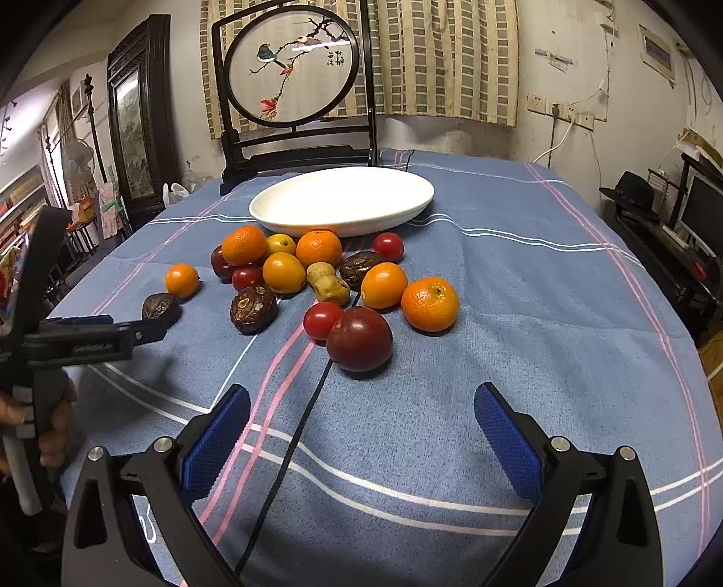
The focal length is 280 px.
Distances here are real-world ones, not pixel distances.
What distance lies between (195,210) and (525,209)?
0.614 m

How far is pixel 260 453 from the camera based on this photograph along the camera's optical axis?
5.25 inches

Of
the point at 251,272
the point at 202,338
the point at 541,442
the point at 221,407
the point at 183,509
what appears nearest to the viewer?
the point at 183,509

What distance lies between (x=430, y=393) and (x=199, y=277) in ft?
0.841

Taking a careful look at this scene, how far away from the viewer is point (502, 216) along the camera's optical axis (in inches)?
14.16

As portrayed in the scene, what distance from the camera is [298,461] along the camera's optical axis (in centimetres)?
12.9

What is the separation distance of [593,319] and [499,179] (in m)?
0.433

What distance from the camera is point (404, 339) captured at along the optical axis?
201 mm

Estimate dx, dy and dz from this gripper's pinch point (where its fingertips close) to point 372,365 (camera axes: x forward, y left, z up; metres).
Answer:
(0.039, -0.005, 0.001)

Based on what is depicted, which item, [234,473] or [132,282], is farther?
[132,282]

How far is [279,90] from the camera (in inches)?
17.29

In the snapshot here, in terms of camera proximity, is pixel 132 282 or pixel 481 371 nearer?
pixel 481 371

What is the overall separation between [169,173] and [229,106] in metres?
1.166

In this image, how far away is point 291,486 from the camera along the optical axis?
0.120m

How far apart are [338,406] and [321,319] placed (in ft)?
0.205

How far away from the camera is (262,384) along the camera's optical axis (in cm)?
17.4

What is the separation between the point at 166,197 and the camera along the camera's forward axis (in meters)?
1.065

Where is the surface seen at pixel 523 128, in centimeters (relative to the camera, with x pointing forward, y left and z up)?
(86.1, -68.7, 76.9)

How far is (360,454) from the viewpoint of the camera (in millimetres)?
139

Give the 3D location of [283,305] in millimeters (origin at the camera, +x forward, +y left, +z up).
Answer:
(239, 70, 1)

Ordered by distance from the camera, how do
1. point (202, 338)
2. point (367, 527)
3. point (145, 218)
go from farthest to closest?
point (145, 218)
point (202, 338)
point (367, 527)

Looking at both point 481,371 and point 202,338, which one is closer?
point 481,371

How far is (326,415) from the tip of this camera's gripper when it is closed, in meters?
0.048

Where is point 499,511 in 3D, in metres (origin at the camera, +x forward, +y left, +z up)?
(0.103, -0.072, -0.107)

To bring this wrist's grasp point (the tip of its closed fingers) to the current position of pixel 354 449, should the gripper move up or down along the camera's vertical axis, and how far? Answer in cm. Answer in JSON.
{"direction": "down", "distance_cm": 4.3}

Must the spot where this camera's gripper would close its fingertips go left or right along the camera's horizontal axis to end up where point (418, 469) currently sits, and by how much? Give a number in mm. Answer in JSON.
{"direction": "right", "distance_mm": 29}

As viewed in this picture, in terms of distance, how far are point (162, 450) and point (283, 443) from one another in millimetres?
89
